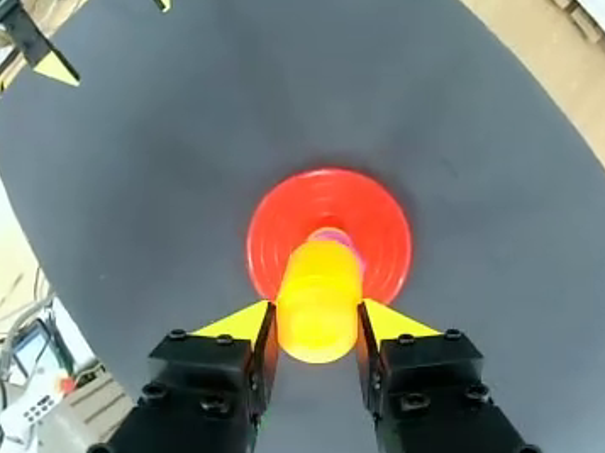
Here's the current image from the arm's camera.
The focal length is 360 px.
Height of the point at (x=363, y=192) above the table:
20 mm
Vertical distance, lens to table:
383 mm
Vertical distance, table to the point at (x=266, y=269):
20 mm
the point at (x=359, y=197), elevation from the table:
20 mm
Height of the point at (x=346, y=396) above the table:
0 mm
